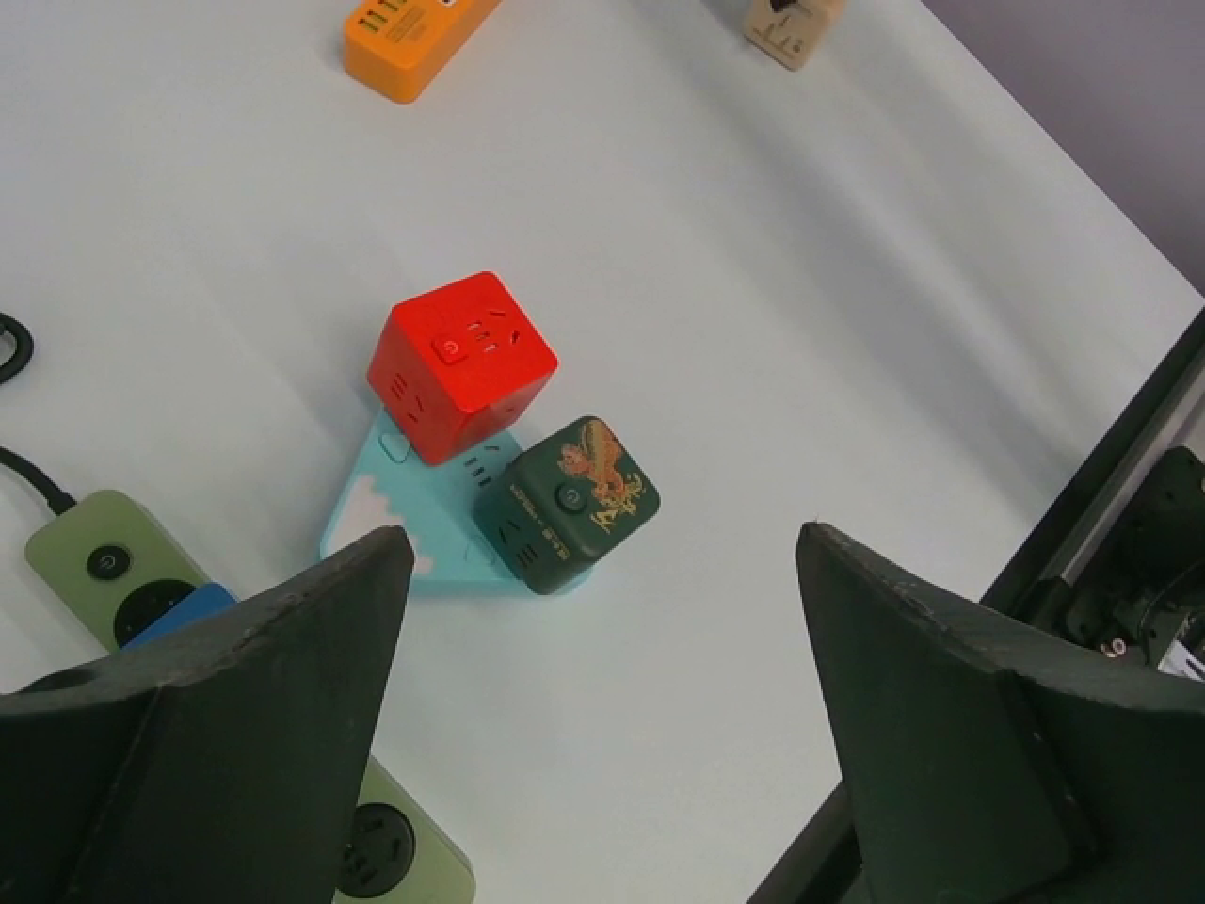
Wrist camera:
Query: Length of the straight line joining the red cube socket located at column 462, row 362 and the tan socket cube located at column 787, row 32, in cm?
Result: 41.4 centimeters.
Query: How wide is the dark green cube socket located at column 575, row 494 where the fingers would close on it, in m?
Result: 0.079 meters.
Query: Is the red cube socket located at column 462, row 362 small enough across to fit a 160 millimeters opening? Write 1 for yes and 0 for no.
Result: 1
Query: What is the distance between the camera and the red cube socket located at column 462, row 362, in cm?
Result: 32.5 centimeters.
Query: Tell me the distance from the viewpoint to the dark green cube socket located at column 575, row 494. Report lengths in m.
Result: 0.319 meters.
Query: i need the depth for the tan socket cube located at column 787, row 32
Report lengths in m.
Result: 0.554 meters.
